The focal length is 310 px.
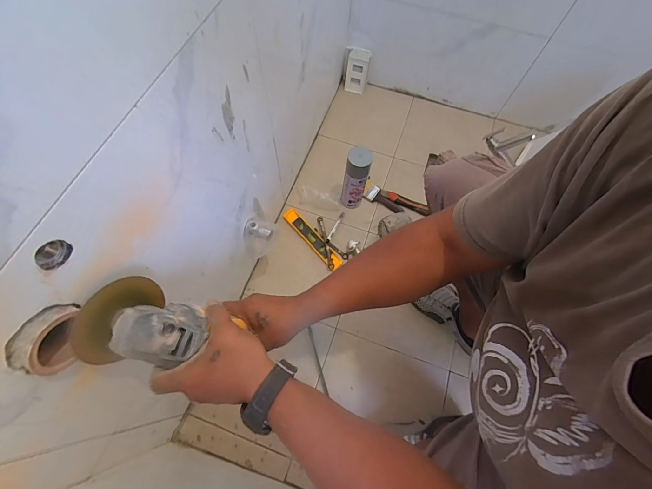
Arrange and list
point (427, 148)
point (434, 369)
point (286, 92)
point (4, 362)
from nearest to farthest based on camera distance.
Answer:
point (4, 362), point (286, 92), point (434, 369), point (427, 148)

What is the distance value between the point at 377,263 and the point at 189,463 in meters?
0.560

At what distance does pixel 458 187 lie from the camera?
516 mm

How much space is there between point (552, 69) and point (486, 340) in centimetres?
101.2

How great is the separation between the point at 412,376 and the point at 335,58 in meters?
1.043

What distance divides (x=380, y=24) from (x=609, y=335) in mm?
1084

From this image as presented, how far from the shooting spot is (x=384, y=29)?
3.231 feet

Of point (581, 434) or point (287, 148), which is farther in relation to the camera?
point (287, 148)

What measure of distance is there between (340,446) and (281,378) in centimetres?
8.5

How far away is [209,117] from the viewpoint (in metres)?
0.439

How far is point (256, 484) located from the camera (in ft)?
1.981

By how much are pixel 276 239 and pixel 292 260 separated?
0.594 ft

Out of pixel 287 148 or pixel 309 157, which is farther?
pixel 309 157

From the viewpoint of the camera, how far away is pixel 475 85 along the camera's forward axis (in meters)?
1.055

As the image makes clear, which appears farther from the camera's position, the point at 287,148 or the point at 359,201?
the point at 359,201

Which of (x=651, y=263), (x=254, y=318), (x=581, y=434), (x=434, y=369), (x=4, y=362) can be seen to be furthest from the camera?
(x=434, y=369)

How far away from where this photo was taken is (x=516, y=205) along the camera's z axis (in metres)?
0.289

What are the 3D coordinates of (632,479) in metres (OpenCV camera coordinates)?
(0.173, 0.133, 0.174)

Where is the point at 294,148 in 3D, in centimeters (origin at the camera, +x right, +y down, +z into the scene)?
(-9.0, -27.5, 87.9)

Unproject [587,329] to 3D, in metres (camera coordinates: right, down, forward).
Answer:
(0.188, 0.061, 0.221)

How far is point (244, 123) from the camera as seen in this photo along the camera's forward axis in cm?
53.7

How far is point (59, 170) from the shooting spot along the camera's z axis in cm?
26.9

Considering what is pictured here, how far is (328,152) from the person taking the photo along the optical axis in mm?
1052
